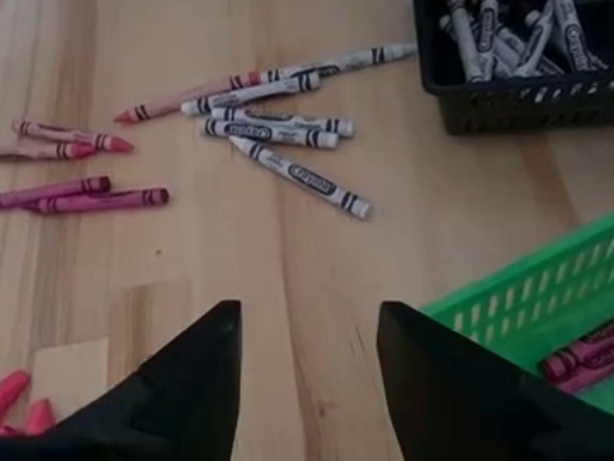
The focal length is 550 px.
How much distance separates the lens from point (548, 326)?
0.238m

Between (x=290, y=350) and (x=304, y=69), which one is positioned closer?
(x=290, y=350)

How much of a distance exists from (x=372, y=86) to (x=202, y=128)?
100 mm

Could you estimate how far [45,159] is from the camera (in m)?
0.332

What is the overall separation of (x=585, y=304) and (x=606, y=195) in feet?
0.185

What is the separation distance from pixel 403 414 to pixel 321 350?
15.9 centimetres

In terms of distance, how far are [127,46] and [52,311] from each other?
7.35 inches

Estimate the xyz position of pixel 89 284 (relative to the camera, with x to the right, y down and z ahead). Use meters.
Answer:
(-0.116, 0.028, 0.285)

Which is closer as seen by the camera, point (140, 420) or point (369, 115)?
point (140, 420)

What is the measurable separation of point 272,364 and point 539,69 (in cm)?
19.8

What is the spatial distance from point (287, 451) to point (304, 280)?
77mm

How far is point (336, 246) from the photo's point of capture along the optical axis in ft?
0.892

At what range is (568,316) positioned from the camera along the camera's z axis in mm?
238

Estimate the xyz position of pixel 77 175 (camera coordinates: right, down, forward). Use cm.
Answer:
(-13.7, -3.3, 32.1)

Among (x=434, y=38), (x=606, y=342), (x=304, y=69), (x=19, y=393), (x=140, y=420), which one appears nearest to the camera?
(x=140, y=420)

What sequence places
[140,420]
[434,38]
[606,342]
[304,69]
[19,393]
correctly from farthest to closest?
1. [304,69]
2. [434,38]
3. [19,393]
4. [606,342]
5. [140,420]

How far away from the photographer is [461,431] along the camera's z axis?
7.4cm

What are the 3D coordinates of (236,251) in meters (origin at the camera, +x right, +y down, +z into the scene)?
(-0.036, 0.011, 0.280)

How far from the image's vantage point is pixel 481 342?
0.752ft

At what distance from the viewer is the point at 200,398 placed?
6.6cm

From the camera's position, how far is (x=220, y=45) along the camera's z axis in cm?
35.0

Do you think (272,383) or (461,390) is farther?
(272,383)

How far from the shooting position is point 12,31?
395 mm
